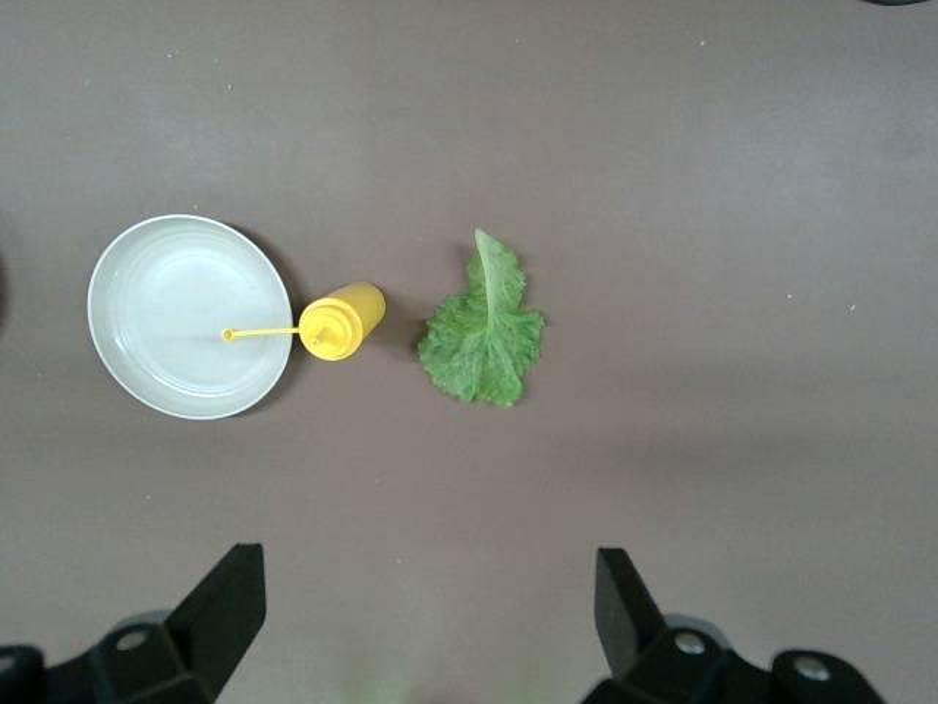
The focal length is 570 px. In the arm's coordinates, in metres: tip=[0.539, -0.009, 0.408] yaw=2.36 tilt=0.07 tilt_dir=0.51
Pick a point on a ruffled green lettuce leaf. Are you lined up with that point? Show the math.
Ruffled green lettuce leaf: pixel (482, 330)
Spot straight below the gripper: (465, 342)
Gap right in the picture ~ 0.017 m
Gap up in the picture ~ 0.011 m
Picture right, in the arm's axes = (cos(yaw), sin(yaw)) = (cos(2.36), sin(2.36)) = (-0.710, 0.704)
Picture up, in the arm's axes = (-sin(yaw), cos(yaw)) = (-0.704, -0.710)
Move = gap right * picture right + gap up * picture up = 0.017 * (-0.710, 0.704) + 0.011 * (-0.704, -0.710) = (-0.020, 0.004) m
Target = tip + move = (0.539, -0.009) + (-0.020, 0.004) = (0.519, -0.005) m
Distance to move = sqrt((-0.020)**2 + 0.004**2) = 0.02040 m
Lined up (within 0.02 m)? 0.02040 >= 0.02, so no
